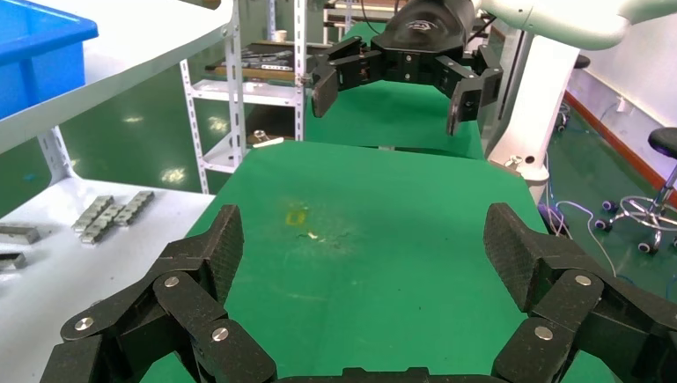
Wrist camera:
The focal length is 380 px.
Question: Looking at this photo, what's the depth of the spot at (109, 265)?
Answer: around 27.3 inches

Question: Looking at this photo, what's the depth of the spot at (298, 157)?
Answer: around 32.8 inches

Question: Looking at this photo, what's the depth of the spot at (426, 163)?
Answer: around 33.2 inches

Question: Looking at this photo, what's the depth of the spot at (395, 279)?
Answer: around 22.0 inches

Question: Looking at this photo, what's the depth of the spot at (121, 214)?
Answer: around 31.6 inches

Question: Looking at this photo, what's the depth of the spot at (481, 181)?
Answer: around 31.1 inches

